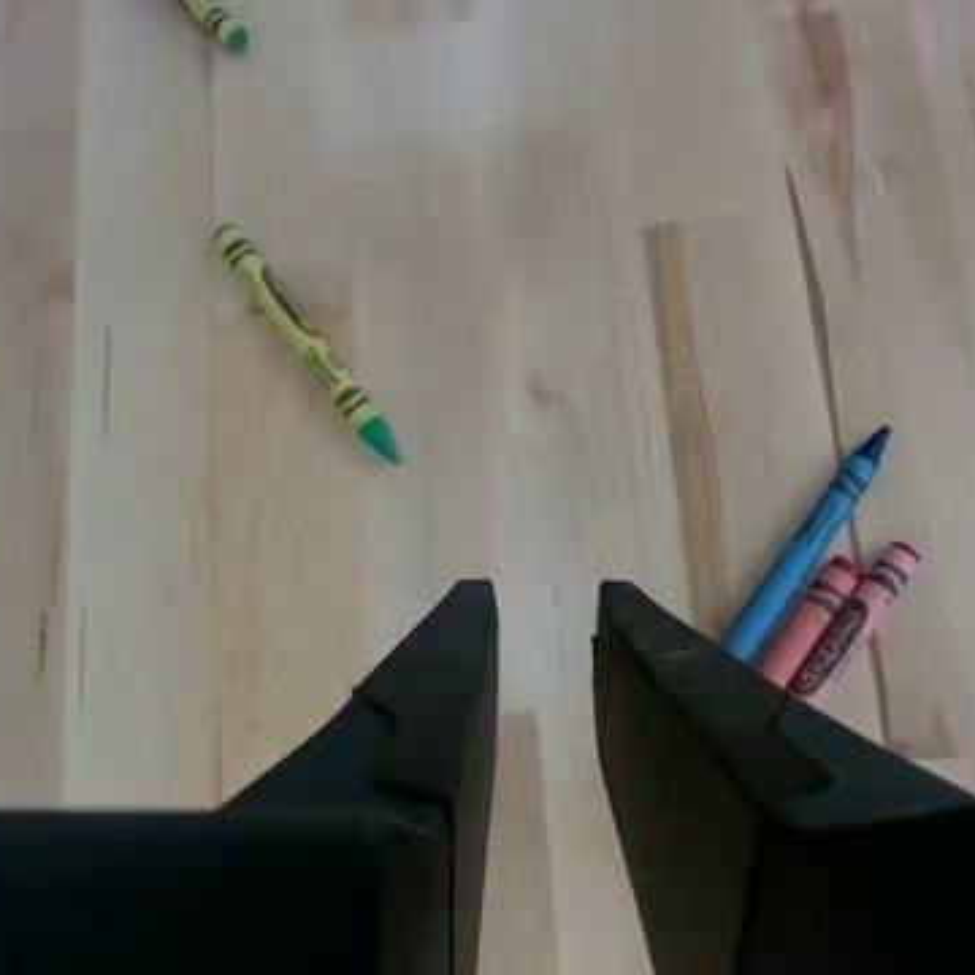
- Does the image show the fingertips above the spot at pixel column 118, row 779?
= yes
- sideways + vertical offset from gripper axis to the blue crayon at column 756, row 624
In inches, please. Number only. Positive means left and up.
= (-2.4, -2.3)
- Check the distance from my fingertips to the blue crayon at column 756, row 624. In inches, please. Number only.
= 5.2
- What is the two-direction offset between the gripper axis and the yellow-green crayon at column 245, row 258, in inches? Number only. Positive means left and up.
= (+3.2, +1.0)
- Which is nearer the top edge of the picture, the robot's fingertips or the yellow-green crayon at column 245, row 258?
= the yellow-green crayon at column 245, row 258
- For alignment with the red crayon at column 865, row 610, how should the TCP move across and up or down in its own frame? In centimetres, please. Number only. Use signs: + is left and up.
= (-8.8, -5.4)
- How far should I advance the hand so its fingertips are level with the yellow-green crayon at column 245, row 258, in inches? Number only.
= 7.0
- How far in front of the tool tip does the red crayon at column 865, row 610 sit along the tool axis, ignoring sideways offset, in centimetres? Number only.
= 10.2
